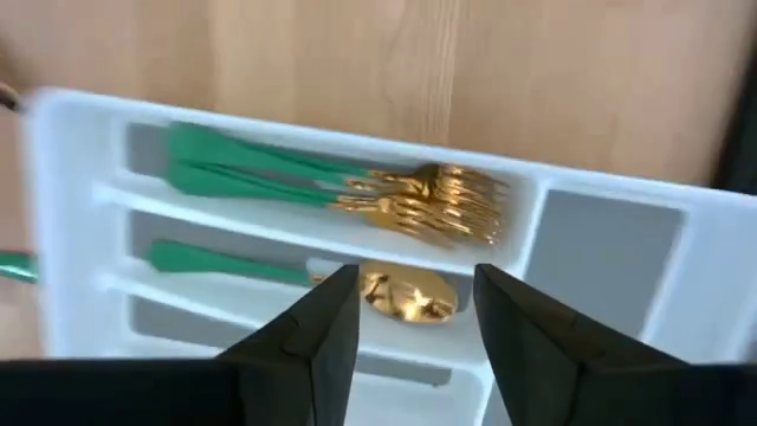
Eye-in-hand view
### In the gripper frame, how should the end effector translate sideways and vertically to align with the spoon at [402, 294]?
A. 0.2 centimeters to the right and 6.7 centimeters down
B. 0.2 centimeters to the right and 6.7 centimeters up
A

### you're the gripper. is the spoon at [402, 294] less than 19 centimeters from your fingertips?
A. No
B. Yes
B

